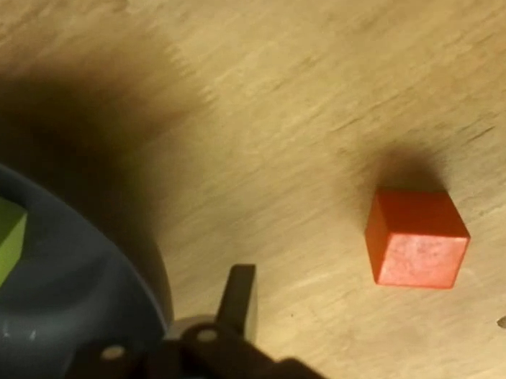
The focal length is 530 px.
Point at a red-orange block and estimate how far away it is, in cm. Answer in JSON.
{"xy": [418, 238], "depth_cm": 20.0}
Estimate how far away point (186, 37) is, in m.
0.190
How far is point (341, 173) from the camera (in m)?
0.223
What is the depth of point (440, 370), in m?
0.294
